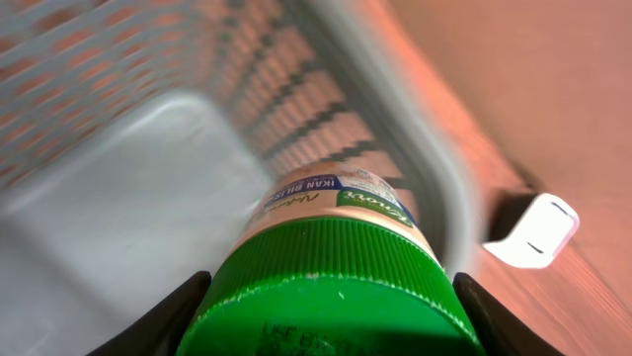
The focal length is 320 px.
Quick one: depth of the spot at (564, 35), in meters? About 0.418 meters.
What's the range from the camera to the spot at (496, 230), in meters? 0.577 meters, roughly.
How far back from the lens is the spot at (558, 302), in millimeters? Roughly 644 millimeters.
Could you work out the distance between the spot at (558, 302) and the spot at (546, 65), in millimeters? 479 millimeters
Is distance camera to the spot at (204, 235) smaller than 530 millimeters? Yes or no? Yes.
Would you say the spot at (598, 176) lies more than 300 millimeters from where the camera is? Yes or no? Yes.
